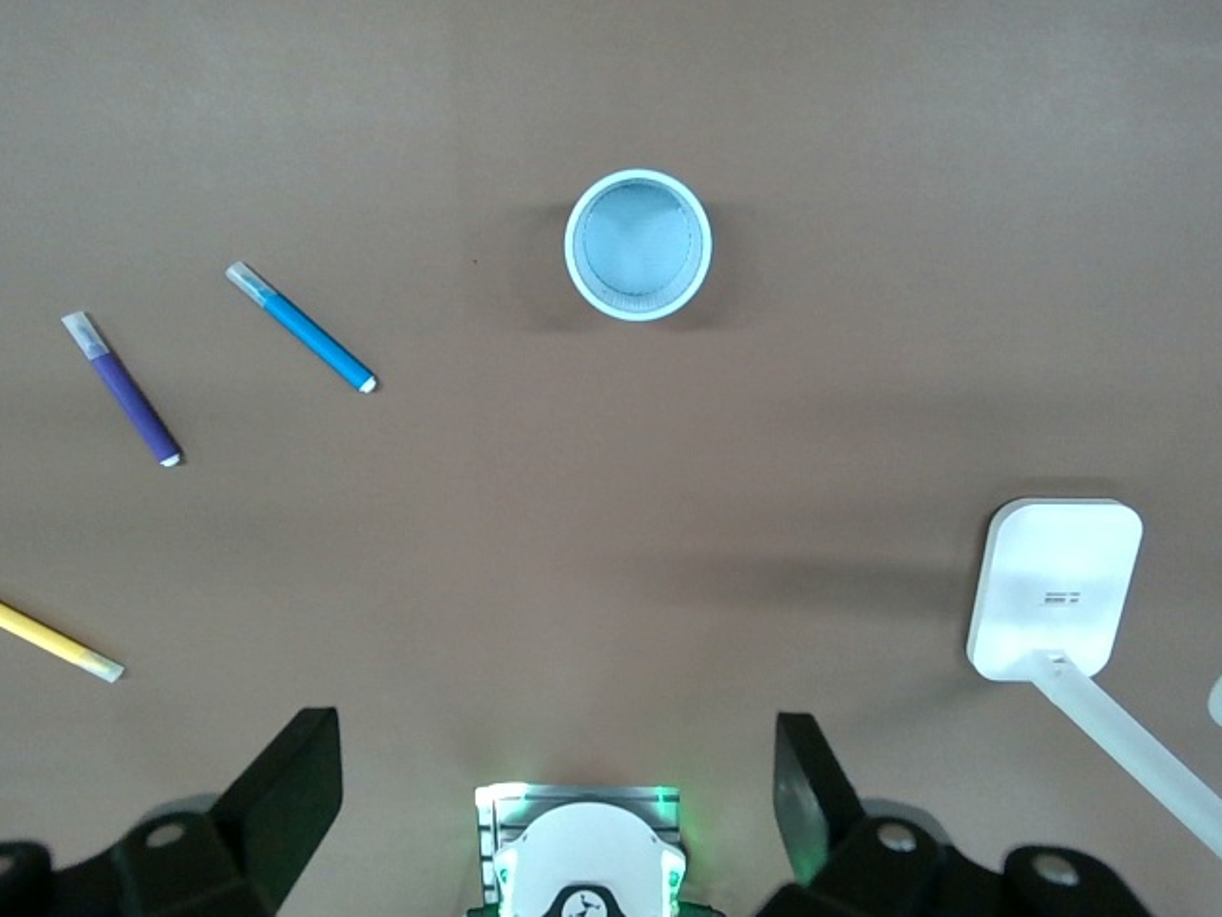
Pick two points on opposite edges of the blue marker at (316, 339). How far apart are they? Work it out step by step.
True size ~ 13.6 cm
Edges: (232, 266), (373, 389)
Size in the image = sqrt((373 - 232)**2 + (389 - 266)**2) = 187 px
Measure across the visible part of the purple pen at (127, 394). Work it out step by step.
True size ~ 13.4 cm
Edges: (71, 314), (175, 463)
Size in the image = sqrt((175 - 71)**2 + (463 - 314)**2) = 182 px
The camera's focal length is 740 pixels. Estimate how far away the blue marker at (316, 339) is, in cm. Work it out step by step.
Depth = focal length * true size / size in the image = 740 * 13.6 / 187 = 53.8 cm
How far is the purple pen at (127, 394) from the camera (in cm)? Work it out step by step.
Depth = focal length * true size / size in the image = 740 * 13.4 / 182 = 54.5 cm
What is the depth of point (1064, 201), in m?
0.530
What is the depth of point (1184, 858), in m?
0.726
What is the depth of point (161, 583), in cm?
63.9
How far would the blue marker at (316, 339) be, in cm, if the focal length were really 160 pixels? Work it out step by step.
Depth = focal length * true size / size in the image = 160 * 13.6 / 187 = 11.6 cm
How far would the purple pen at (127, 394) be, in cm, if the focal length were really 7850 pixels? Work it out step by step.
Depth = focal length * true size / size in the image = 7850 * 13.4 / 182 = 578.0 cm
